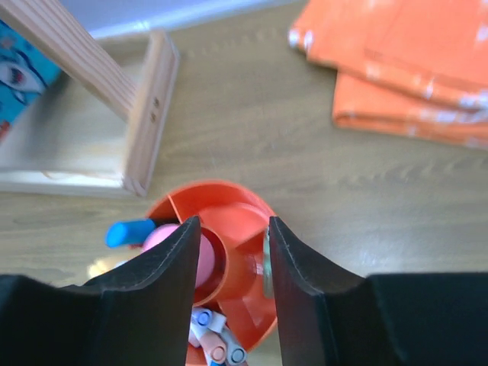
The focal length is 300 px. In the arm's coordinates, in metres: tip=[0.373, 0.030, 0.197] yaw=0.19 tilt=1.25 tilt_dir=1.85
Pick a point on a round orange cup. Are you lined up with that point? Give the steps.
Round orange cup: at (232, 213)
Spot straight below the gripper: (288, 263)
Offset right in the picture ≈ -0.053 m
Offset up in the picture ≈ 0.052 m
Picture right, in the arm's axes = (cos(yaw), sin(yaw)) = (cos(0.19), sin(0.19)) = (0.982, 0.189)
Picture up, in the arm's axes = (-sin(yaw), cos(yaw)) = (-0.189, 0.982)
Move = offset right · picture right + offset up · picture up = -0.053 · (0.982, 0.189) + 0.052 · (-0.189, 0.982) = (-0.062, 0.041) m
Goal = tip + move = (0.373, 0.030) + (-0.062, 0.041) = (0.311, 0.071) m
Length of the move = √((-0.062)² + 0.041²) = 0.074 m
Lined up (within 0.02 m)? 0.074 ≥ 0.02, so no
